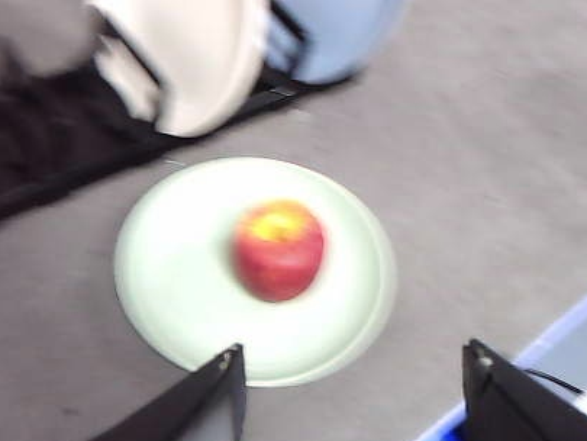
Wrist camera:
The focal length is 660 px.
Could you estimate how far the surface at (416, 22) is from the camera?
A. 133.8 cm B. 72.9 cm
B
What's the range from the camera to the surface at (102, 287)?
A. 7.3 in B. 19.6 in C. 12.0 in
B
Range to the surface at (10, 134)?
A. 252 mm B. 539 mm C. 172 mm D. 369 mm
B
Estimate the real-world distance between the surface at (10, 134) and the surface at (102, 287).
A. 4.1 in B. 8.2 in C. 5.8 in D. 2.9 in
C
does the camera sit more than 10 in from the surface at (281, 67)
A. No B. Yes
B
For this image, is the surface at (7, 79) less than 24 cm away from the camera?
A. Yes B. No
B
